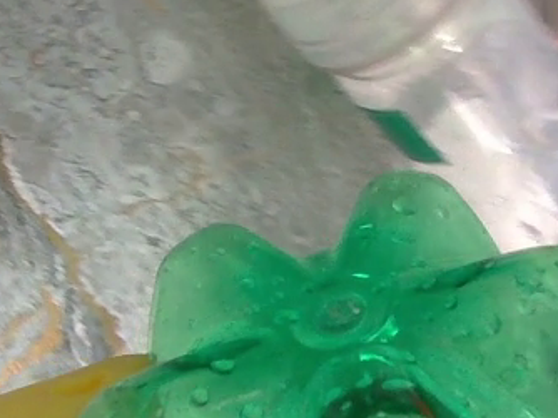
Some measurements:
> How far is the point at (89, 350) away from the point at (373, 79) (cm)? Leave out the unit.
8.5
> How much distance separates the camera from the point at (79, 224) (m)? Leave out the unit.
0.139
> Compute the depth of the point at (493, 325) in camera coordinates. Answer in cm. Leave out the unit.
6.1
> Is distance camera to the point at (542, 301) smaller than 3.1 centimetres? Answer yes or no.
no
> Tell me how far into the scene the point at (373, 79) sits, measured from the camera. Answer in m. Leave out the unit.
0.115
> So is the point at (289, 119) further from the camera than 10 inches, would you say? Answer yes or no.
no
